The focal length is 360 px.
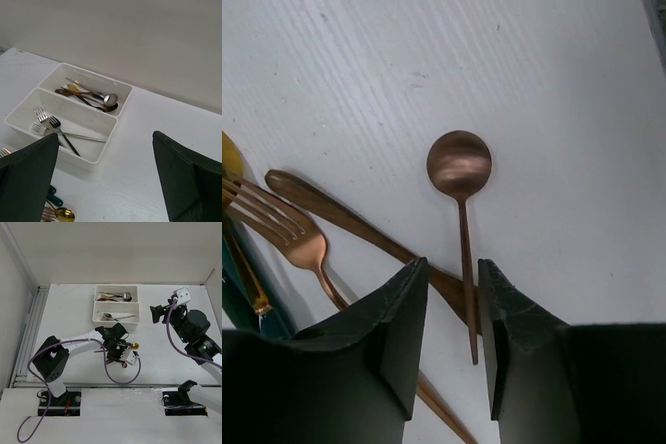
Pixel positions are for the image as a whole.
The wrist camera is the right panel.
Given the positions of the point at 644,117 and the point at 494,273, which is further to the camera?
the point at 644,117

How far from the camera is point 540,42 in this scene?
0.492ft

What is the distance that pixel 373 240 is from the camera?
0.184m

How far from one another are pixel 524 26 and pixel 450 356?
0.567 ft

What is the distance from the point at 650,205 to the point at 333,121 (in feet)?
0.508

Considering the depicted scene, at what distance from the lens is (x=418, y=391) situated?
0.710 feet

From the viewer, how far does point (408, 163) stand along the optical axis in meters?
0.173

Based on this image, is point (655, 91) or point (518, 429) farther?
point (655, 91)

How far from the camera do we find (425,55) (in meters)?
0.157

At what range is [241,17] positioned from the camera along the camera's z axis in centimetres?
16.0

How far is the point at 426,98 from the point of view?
163 mm

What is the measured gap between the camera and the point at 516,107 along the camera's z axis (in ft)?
0.524

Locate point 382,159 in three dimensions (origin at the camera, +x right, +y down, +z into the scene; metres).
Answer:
(-0.029, -0.030, 0.174)

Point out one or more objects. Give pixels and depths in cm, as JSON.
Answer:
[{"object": "copper spoon", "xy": [460, 165], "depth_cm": 16.2}, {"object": "white table", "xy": [564, 93], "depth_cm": 15.5}]

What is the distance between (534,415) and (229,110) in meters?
0.186

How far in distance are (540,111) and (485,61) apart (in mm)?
32

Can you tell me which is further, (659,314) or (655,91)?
(659,314)

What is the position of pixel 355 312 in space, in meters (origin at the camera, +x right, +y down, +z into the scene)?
(-0.022, 0.022, 0.089)
